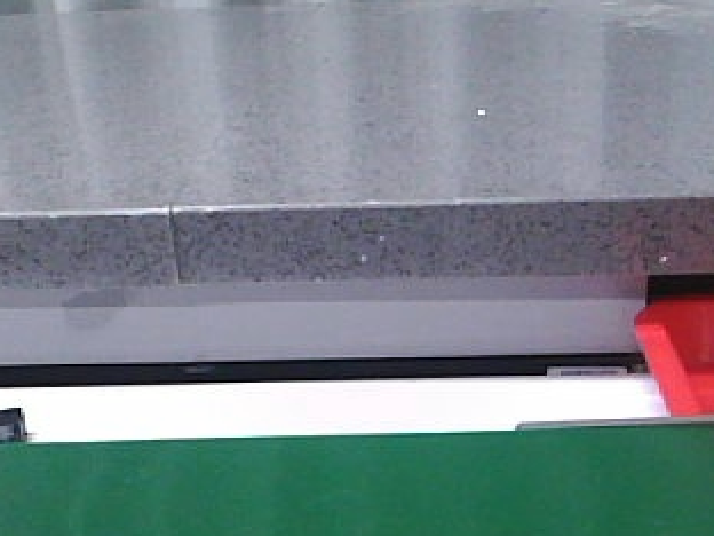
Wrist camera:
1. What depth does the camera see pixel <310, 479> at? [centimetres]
around 35 centimetres
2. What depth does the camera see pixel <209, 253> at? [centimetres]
around 53 centimetres
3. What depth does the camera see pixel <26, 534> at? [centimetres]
around 33 centimetres
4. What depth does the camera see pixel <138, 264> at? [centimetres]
around 54 centimetres
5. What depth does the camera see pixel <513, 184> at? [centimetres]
around 53 centimetres
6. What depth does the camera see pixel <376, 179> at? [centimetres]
around 55 centimetres
